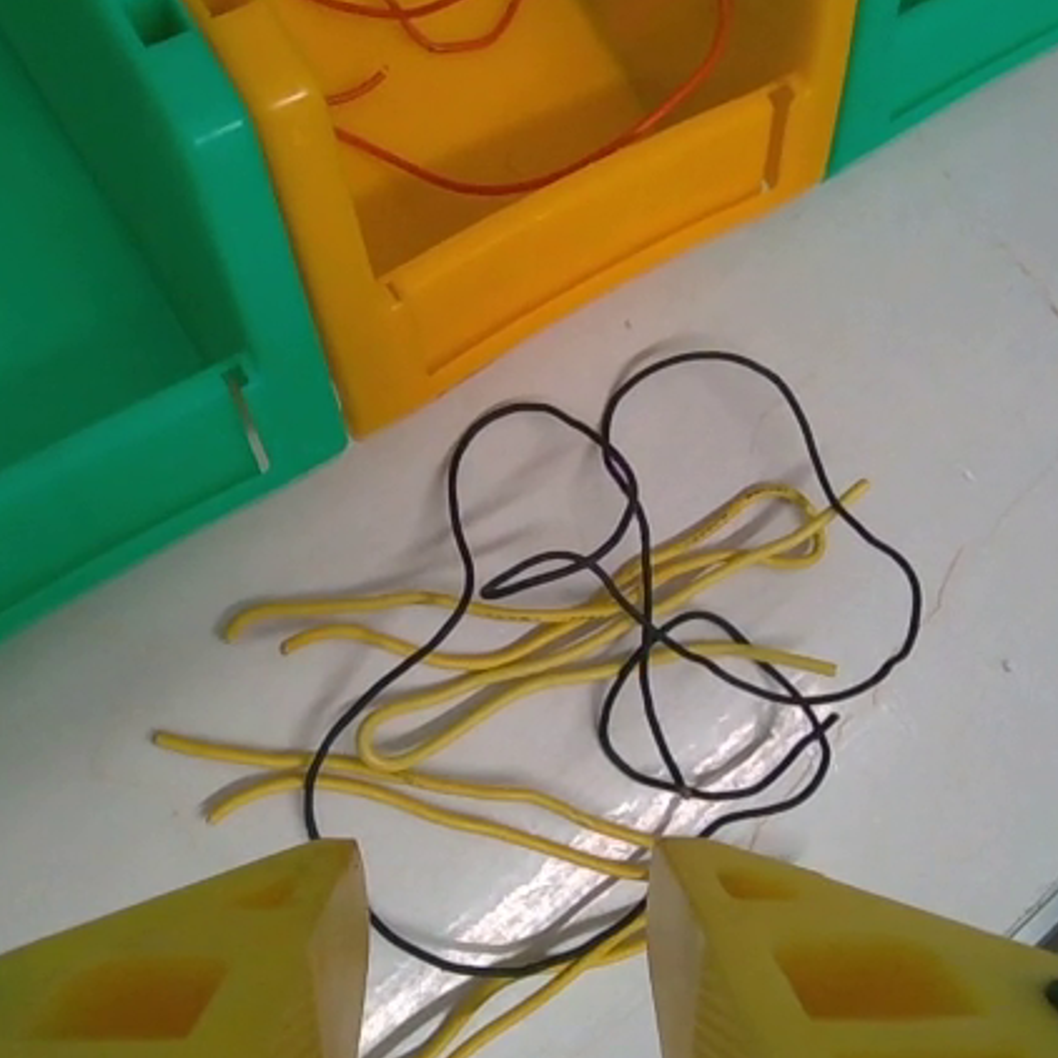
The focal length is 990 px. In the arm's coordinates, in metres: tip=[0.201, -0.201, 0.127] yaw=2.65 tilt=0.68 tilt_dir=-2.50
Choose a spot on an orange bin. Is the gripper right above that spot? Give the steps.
Orange bin: pixel (429, 279)
Spot straight below the gripper: (330, 781)
Gap right in the image ≈ 0.009 m
Gap up in the image ≈ 0.087 m
Image right, in the arm's axes = (cos(yaw), sin(yaw)) = (cos(2.65), sin(2.65)) = (-0.882, 0.472)
Image up, in the arm's axes = (-sin(yaw), cos(yaw)) = (-0.472, -0.882)
Move = gap right × image right + gap up × image up = 0.009 × (-0.882, 0.472) + 0.087 × (-0.472, -0.882) = (-0.049, -0.072) m
New position = tip + move = (0.201, -0.201) + (-0.049, -0.072) = (0.152, -0.273) m
Length of the move = √((-0.049)² + (-0.072)²) = 0.087 m
Lined up (within 0.02 m)? 0.087 ≥ 0.02, so no
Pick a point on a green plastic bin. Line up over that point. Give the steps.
Green plastic bin: pixel (1, 342)
Spot straight below the gripper: (330, 781)
Gap right in the image ≈ -0.064 m
Gap up in the image ≈ 0.084 m
Image right, in the arm's axes = (cos(yaw), sin(yaw)) = (cos(2.65), sin(2.65)) = (-0.882, 0.472)
Image up, in the arm's axes = (-sin(yaw), cos(yaw)) = (-0.472, -0.882)
Move = gap right × image right + gap up × image up = -0.064 × (-0.882, 0.472) + 0.084 × (-0.472, -0.882) = (0.017, -0.104) m
New position = tip + move = (0.201, -0.201) + (0.017, -0.104) = (0.218, -0.305) m
Length of the move = √(0.017² + (-0.104)²) = 0.105 m
Already lined up (within 0.02 m)? 0.105 ≥ 0.02, so no
